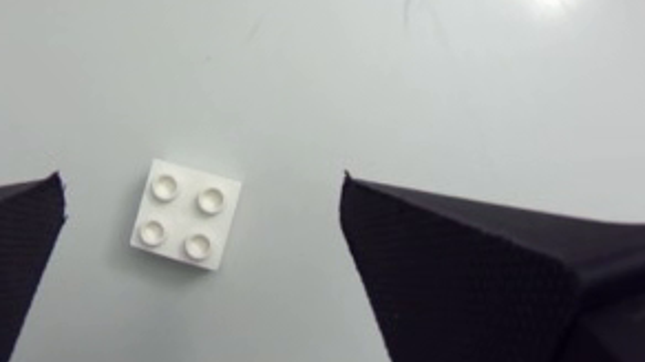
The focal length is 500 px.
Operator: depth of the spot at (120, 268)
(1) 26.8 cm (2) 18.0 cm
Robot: 2
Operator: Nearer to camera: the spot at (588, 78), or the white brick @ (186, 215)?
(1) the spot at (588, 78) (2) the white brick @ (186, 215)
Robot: 2
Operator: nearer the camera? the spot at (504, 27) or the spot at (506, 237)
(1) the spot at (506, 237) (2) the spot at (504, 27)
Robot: 1
